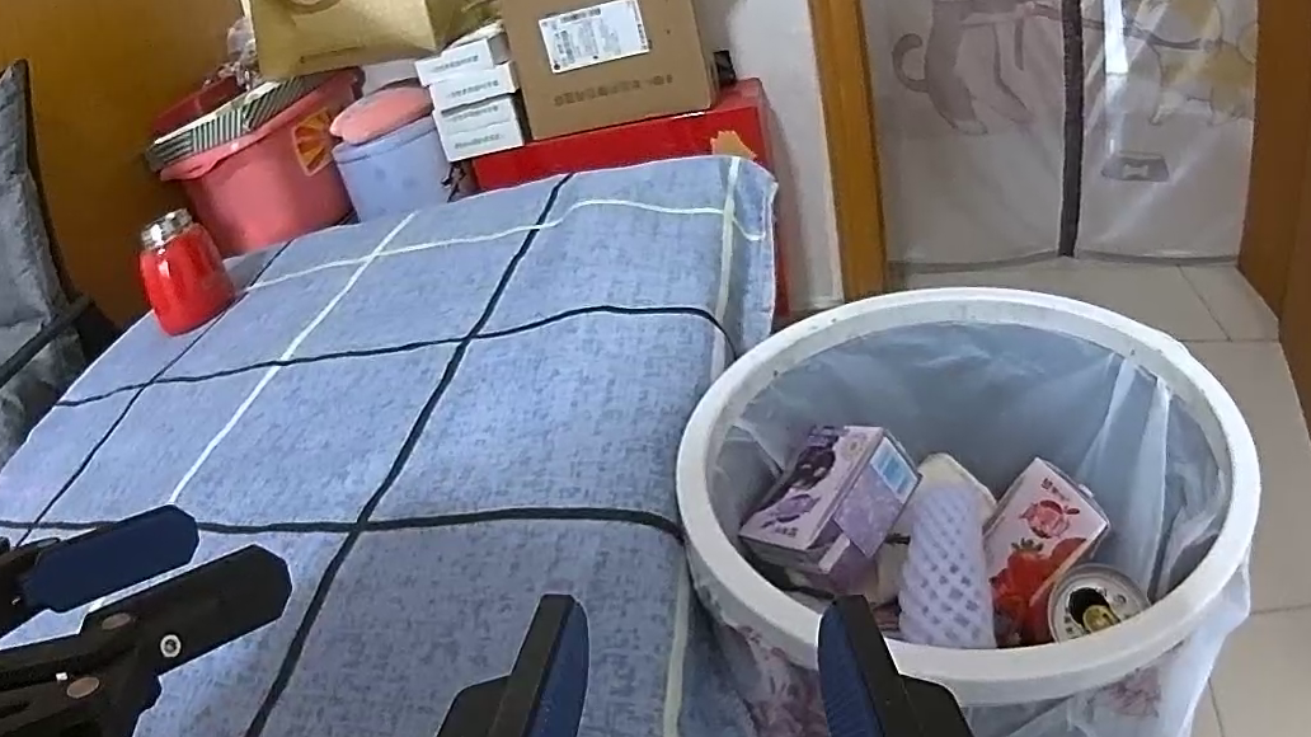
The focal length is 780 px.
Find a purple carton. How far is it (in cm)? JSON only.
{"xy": [826, 520], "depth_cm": 33.0}
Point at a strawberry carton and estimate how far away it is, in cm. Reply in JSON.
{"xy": [1044, 525], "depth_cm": 34.8}
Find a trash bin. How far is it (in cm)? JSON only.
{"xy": [988, 376], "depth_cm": 39.7}
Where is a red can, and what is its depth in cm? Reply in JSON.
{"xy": [183, 272], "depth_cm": 58.8}
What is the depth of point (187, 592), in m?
0.141
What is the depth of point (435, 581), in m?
0.287
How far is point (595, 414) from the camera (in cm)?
36.3
